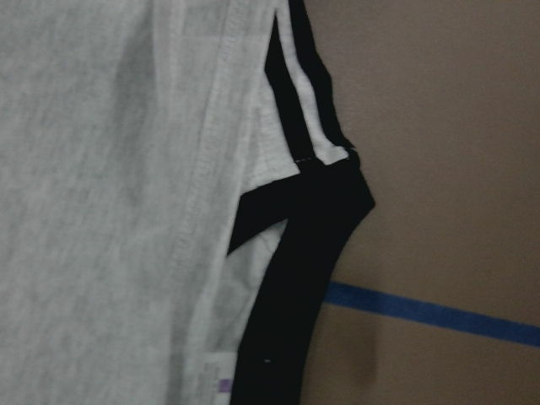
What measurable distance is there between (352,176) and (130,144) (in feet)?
0.331

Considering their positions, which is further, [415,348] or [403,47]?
[403,47]

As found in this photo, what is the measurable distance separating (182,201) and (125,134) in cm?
3.7

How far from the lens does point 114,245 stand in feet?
0.512

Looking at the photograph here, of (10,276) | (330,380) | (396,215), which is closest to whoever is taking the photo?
(10,276)

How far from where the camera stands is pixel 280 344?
164mm

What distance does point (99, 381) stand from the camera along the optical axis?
14.6 centimetres

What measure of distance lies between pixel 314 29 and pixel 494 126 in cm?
11.1

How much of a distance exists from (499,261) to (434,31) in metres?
0.127

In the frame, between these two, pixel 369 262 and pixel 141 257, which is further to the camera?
pixel 369 262

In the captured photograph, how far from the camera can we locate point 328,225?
7.04 inches

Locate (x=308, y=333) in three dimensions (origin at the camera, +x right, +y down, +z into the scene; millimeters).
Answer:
(16, 57, 168)

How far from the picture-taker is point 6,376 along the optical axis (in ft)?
0.458

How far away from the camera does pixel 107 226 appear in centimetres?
15.7

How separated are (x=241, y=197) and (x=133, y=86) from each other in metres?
0.067

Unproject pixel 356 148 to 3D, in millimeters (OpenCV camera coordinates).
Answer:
(42, -26, 190)

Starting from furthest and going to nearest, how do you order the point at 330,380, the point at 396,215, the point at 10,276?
the point at 396,215 → the point at 330,380 → the point at 10,276

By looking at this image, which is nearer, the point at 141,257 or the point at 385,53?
the point at 141,257

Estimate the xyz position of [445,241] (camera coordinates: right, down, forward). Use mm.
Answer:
(86, 20, 193)

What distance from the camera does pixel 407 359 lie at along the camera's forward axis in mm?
177

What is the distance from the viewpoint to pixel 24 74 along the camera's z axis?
0.525 feet

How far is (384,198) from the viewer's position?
0.190 metres

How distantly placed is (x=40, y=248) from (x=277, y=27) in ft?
0.473
